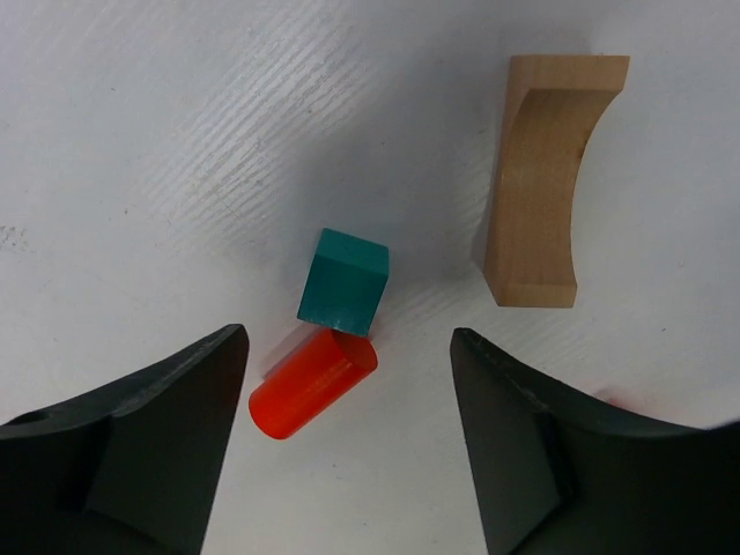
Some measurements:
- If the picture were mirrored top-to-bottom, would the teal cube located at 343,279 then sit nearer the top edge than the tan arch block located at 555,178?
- yes
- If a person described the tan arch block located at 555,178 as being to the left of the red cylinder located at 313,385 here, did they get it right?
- no
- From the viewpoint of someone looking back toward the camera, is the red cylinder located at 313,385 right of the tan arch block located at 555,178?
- yes
